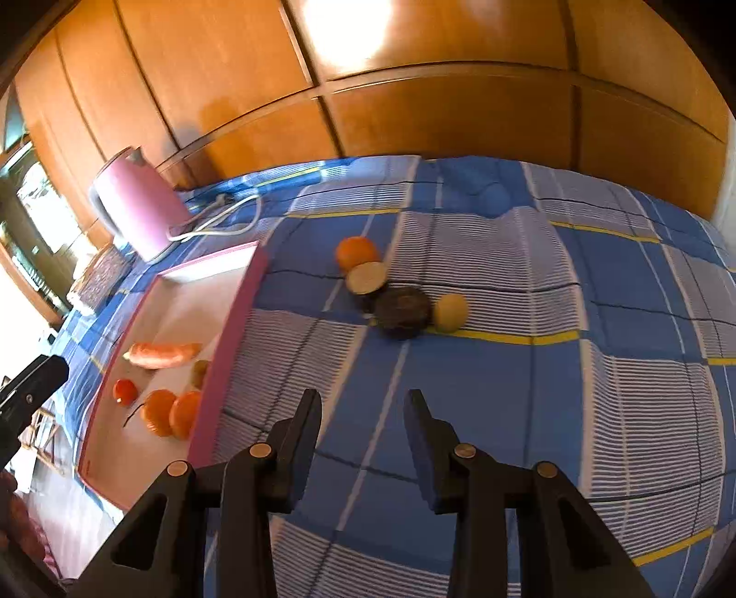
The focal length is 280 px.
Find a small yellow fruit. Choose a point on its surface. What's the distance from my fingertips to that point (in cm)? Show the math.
Where the fingertips would meet: at (364, 397), depth ≈ 12.9 cm
Small yellow fruit: at (451, 308), depth ≈ 19.5 cm
Forward = object depth - fingertip depth = 19.5 - 12.9 = 6.6 cm
Right of the fingertips ≈ 6.3 cm
Down from the fingertips ≈ -4.5 cm
Straight-line distance = √(forward² + right² + down²) = √(6.6² + 6.3² + (-4.5)²) = 10.2 cm
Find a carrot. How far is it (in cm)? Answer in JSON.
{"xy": [149, 356], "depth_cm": 23.2}
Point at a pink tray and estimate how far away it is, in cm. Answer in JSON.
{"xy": [200, 300], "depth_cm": 30.5}
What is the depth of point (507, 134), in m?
0.31
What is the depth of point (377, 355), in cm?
20.7
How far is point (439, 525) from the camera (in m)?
0.12
